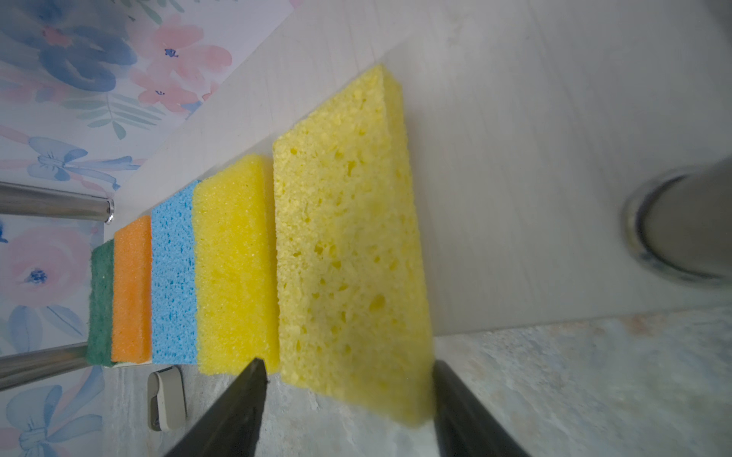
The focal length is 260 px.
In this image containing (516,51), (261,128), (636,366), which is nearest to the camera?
(516,51)

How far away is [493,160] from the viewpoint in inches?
3.91

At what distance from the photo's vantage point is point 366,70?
135mm

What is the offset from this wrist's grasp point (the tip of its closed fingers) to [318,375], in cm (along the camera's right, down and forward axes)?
(-1.1, 0.7, 1.2)

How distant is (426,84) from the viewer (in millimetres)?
117

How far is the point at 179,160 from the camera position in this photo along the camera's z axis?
0.788ft

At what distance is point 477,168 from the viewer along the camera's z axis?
10.2 centimetres

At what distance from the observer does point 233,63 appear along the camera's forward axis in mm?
319

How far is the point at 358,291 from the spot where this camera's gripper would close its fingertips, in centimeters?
2.9

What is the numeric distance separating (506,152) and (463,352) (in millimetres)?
117

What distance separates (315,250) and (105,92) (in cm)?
40.4

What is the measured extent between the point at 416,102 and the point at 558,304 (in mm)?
93

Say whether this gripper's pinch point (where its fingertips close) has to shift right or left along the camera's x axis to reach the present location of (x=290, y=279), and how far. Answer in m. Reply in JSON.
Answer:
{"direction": "left", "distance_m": 0.026}

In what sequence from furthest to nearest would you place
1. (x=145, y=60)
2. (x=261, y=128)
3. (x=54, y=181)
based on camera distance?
(x=54, y=181) > (x=145, y=60) > (x=261, y=128)

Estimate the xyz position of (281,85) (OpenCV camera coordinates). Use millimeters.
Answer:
(-43, -89, 171)

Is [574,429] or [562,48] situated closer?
[562,48]

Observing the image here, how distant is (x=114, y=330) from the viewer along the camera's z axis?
9.46 inches

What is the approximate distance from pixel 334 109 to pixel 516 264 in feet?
0.307

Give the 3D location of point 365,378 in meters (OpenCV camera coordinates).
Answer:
(0.007, 0.051, 0.092)

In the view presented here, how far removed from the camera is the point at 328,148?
113mm

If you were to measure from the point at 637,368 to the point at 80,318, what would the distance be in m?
0.778

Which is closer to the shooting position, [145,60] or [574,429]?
[574,429]

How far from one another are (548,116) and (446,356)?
5.32 inches

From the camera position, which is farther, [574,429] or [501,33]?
[574,429]

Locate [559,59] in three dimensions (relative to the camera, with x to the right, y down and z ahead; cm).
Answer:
(7.5, -5.6, 9.1)

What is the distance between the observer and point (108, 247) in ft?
0.876

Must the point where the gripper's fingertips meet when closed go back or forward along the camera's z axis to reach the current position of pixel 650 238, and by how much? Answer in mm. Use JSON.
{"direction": "back", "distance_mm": 21}
